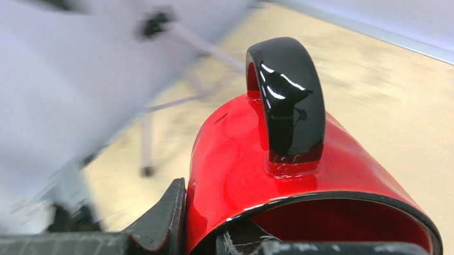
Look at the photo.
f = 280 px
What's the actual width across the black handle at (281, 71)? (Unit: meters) 0.016
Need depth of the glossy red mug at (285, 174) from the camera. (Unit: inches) 3.3
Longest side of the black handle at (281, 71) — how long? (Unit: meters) 0.040
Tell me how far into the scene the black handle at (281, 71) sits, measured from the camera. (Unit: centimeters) 8.0
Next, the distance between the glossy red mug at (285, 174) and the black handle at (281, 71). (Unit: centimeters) 3.0
